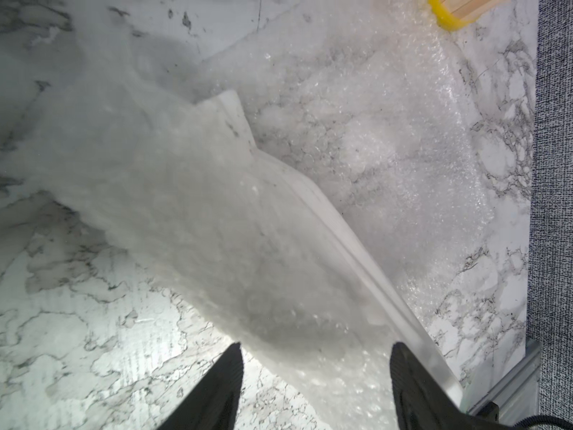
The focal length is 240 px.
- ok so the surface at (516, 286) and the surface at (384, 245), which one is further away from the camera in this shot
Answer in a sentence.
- As for the surface at (516, 286) and the surface at (384, 245), the farther away is the surface at (516, 286).
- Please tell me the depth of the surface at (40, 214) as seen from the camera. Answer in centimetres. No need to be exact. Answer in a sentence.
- Relative to the camera, the surface at (40, 214) sits at a depth of 12 centimetres.
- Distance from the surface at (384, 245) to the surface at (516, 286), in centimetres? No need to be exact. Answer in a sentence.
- The direct distance between the surface at (516, 286) and the surface at (384, 245) works out to 34 centimetres.
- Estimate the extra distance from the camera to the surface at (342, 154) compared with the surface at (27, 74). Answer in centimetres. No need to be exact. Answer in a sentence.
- Subtracting the depth of the surface at (27, 74) from that of the surface at (342, 154) gives 7 centimetres.
